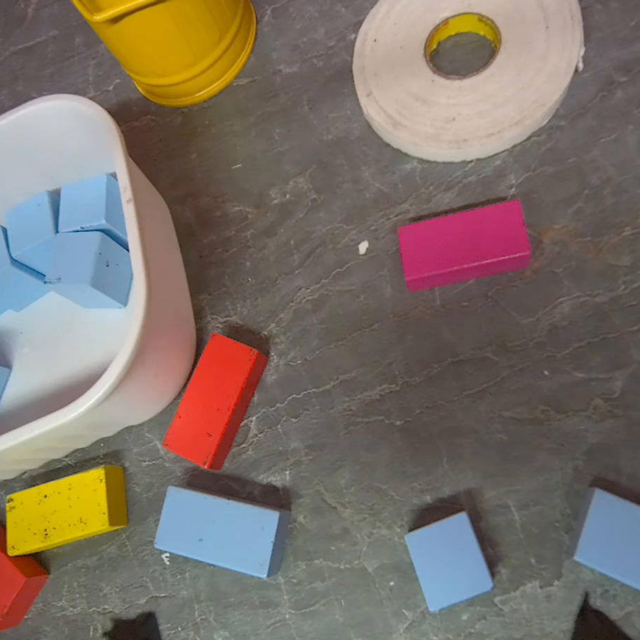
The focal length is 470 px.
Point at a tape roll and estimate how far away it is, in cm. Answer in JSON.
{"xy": [446, 119], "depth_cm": 25.0}
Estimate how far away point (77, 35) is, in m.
0.343
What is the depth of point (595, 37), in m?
0.253
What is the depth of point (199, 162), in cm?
29.1
